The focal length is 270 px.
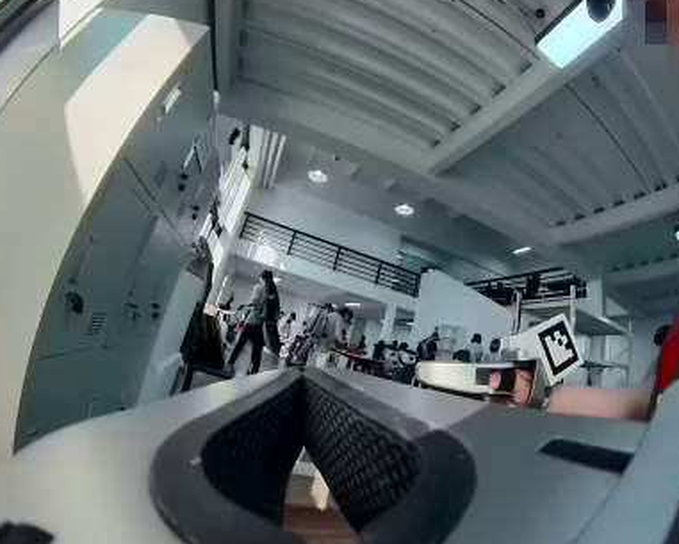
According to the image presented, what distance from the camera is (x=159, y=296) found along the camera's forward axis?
38.69 inches

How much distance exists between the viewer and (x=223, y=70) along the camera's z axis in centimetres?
151.5

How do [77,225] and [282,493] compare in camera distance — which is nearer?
[282,493]

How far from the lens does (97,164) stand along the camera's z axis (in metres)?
0.374

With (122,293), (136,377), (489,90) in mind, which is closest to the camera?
(122,293)

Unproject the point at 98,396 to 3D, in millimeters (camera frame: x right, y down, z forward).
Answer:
(-728, 420, 613)

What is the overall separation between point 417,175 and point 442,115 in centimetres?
55.5

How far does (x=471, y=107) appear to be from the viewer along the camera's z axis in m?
1.735

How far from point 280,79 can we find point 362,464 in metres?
2.359

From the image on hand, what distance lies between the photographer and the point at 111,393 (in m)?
0.709

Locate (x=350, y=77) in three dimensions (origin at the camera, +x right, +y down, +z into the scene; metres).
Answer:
(0.120, -1.405, 1.681)

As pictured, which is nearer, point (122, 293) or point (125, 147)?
point (125, 147)

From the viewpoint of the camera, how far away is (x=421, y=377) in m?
0.282

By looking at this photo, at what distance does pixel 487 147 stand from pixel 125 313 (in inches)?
104.58

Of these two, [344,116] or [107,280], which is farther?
[344,116]

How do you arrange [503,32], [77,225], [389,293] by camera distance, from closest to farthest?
1. [77,225]
2. [503,32]
3. [389,293]

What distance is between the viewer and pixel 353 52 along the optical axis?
1.470 m

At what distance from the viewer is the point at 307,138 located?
205.3cm

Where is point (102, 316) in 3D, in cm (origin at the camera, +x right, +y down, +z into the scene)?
(-60.9, 13.4, 54.3)

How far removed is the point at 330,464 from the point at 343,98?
2319mm

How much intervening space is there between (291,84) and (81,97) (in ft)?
6.017

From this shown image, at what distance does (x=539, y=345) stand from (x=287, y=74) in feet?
7.361

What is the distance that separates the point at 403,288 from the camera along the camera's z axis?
5220mm
